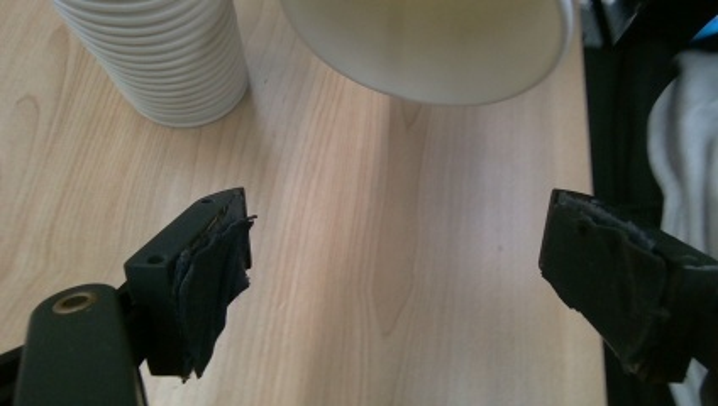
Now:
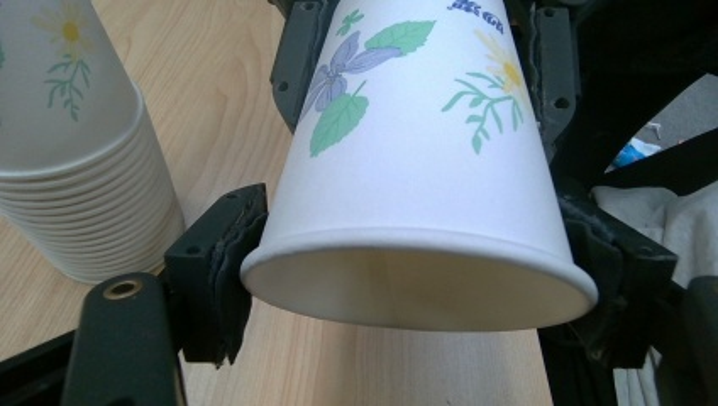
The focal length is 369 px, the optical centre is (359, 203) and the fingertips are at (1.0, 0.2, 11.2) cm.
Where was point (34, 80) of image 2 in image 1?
out of view
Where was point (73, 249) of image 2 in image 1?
[146, 86]
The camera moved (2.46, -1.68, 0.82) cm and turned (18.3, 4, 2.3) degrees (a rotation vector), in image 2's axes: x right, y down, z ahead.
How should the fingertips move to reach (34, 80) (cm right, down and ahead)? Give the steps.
Match in image 1: out of view, so can't triangulate
Depth ≈ 11.5 cm
Right of the camera = (x - centre x) × depth / focal length = (34 - 359) × 11.5 / 369 = -10.1 cm
Down from the camera = (y - centre y) × depth / focal length = (80 - 203) × 11.5 / 369 = -3.8 cm
Offset = (right, down, depth) - fingertips = (-10.1, -3.8, 11.5) - (1.0, 0.2, 11.2) = (-11.1, -4.0, 0.3) cm
Between the fingers? no
